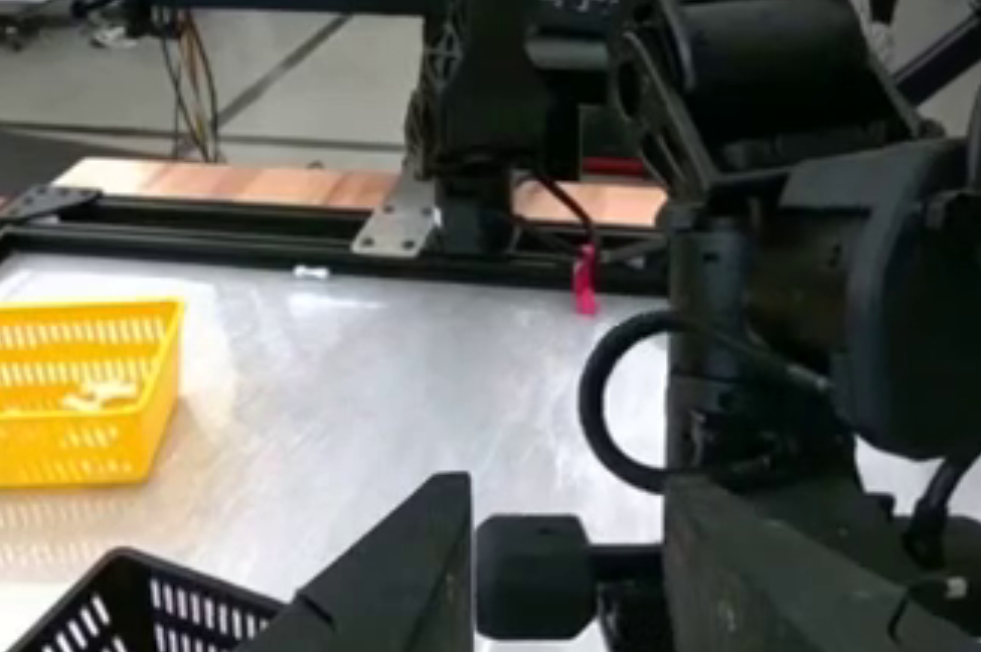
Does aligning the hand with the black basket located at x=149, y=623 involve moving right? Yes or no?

no

